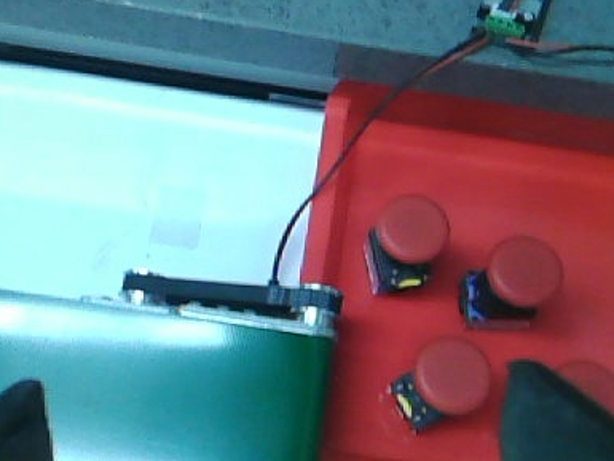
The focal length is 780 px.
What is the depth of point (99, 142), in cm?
50.5
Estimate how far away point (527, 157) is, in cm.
50.9
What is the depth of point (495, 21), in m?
0.418
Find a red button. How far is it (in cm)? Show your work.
Location: (453, 370)
Edges: (452, 338), (452, 415)
Size in pixels = 415 - 338 = 77 px
Physical size ~ 3.6 cm
Distance from the camera = focal length * physical size / size in pixels = 780 * 3.6 / 77 = 36.5 cm
